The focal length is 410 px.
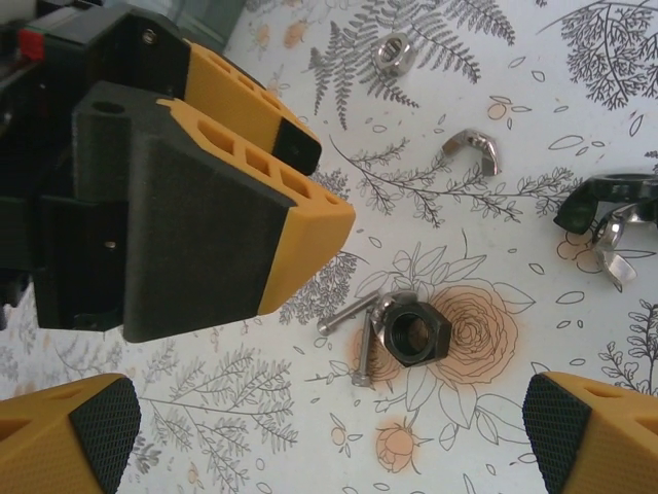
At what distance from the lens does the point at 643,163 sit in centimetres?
13.3

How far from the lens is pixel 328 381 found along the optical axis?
19.6cm

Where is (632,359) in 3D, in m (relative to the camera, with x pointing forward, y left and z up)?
(0.125, -0.094, -0.035)

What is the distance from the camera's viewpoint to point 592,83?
148 millimetres

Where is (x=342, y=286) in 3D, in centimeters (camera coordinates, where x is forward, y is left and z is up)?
(20.2, -0.6, -2.0)

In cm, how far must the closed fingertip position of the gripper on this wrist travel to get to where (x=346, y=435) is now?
10.4

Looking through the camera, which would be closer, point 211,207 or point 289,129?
point 211,207

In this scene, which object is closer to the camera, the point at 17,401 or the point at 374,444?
the point at 17,401

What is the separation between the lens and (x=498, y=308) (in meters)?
0.153

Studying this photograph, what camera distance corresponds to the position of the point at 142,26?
133 mm

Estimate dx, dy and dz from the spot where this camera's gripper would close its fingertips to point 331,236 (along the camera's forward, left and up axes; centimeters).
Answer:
(2.4, 0.0, 3.7)

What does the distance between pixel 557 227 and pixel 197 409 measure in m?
0.227

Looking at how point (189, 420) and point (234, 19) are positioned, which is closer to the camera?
point (189, 420)

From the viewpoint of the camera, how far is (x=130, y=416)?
0.295ft

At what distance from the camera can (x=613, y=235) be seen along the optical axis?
0.413 feet

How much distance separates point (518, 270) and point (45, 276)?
0.149m

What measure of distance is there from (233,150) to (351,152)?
4.97 inches

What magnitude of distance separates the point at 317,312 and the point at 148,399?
16.9 centimetres

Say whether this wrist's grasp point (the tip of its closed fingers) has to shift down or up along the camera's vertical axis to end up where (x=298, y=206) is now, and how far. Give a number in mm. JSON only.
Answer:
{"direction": "up", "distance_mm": 44}

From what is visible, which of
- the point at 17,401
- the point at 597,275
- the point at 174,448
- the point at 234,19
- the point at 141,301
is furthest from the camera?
the point at 234,19

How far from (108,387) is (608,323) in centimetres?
14.4

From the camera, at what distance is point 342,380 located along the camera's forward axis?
0.627 ft

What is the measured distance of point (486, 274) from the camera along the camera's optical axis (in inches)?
6.24

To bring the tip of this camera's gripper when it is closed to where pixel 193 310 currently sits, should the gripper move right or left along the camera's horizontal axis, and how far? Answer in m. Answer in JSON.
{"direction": "left", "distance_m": 0.036}

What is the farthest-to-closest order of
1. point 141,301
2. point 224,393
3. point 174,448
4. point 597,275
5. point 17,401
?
point 174,448 → point 224,393 → point 597,275 → point 141,301 → point 17,401

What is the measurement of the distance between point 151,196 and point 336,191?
140mm

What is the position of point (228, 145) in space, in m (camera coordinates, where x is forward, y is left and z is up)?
(0.102, 0.026, 0.025)
